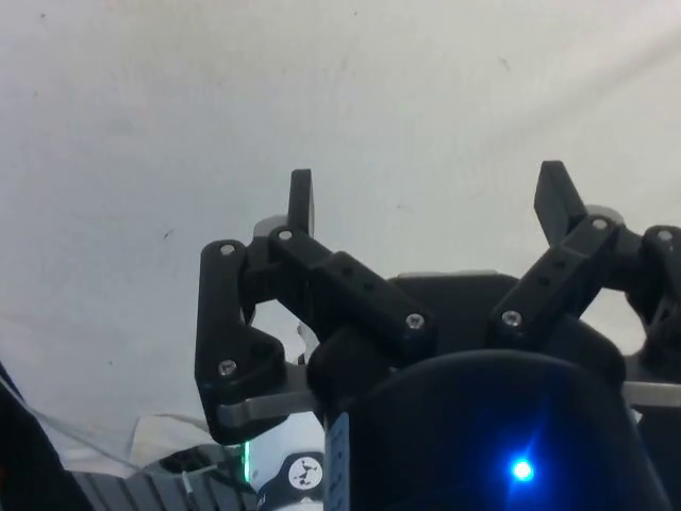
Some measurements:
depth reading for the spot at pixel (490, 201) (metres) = 0.635
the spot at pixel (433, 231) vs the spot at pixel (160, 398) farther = spot at pixel (160, 398)
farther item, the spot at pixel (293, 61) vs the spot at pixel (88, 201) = spot at pixel (88, 201)
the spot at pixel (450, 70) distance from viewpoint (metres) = 0.537
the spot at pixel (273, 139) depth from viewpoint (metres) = 0.571
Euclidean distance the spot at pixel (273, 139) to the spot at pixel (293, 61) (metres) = 0.075
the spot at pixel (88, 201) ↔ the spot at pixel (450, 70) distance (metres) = 0.346
